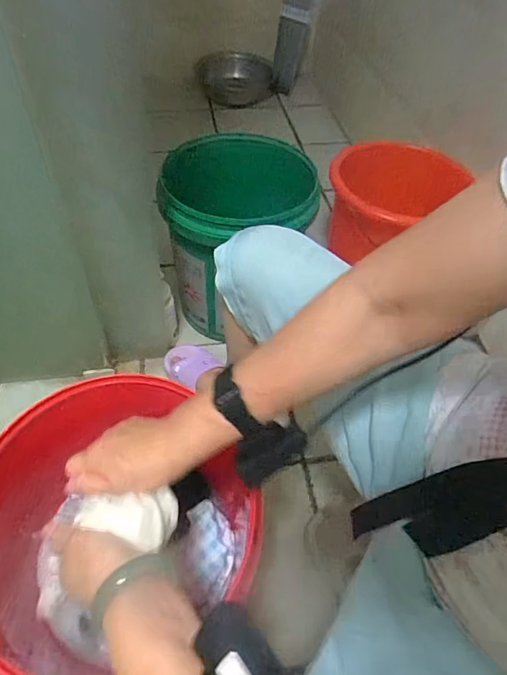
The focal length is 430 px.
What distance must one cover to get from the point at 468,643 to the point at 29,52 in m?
0.754

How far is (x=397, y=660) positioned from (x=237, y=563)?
0.265 metres

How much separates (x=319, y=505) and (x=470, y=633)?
0.416 meters

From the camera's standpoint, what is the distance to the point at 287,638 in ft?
2.258

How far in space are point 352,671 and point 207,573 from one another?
23.8 cm

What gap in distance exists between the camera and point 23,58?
495 millimetres

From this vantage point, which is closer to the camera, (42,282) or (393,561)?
(393,561)

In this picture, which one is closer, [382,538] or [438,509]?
[438,509]

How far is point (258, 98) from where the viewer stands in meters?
1.855

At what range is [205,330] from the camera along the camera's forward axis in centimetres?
100.6

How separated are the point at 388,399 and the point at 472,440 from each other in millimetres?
105

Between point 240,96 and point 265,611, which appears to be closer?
point 265,611

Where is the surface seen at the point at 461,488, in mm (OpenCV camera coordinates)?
(180, 130, 393)

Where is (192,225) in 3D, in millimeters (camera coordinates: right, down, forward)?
(-107, -197, 737)

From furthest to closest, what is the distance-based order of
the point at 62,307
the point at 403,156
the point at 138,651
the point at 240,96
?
the point at 240,96 > the point at 403,156 > the point at 62,307 > the point at 138,651

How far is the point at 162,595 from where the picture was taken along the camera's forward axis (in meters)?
0.315

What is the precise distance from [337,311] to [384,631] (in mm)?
295

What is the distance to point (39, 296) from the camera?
750 mm

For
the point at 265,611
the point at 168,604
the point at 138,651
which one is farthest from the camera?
the point at 265,611

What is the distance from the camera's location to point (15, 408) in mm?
859

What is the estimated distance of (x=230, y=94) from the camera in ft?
5.325

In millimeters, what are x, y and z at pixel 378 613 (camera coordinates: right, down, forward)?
(115, 256, 423)

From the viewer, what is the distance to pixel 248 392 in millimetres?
372
